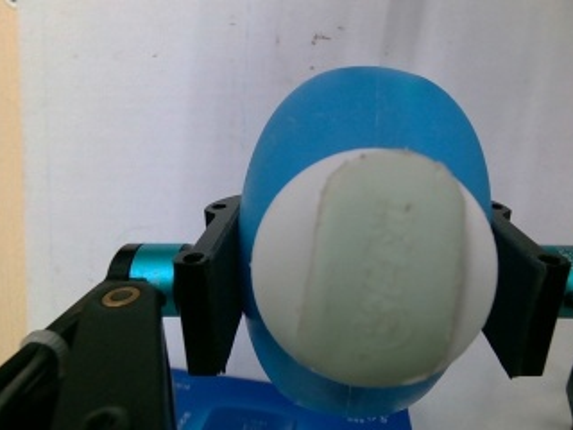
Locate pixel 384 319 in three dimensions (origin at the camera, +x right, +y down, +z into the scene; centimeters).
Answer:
(1.7, 1.8, 6.6)

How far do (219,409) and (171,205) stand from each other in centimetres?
17.4

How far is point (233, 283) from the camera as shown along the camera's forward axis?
0.09 meters

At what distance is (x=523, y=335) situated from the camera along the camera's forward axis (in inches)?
3.03

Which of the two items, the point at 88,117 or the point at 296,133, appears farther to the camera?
the point at 88,117

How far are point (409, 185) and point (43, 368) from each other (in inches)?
2.65

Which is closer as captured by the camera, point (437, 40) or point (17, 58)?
point (437, 40)

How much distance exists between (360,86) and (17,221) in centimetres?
42.6

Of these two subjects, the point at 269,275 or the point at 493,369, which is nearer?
the point at 269,275

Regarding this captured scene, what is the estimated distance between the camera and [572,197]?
29.2 cm

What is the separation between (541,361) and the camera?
0.08m

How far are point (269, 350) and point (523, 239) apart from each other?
0.06m

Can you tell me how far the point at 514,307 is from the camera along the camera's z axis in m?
0.08

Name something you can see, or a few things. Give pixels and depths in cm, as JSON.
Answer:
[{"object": "cap", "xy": [375, 269], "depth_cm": 6.5}]

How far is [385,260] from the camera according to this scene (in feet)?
0.21

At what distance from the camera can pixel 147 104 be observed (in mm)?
343

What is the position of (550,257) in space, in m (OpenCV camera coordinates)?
(0.054, 0.009, 0.074)

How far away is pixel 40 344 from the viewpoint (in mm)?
69
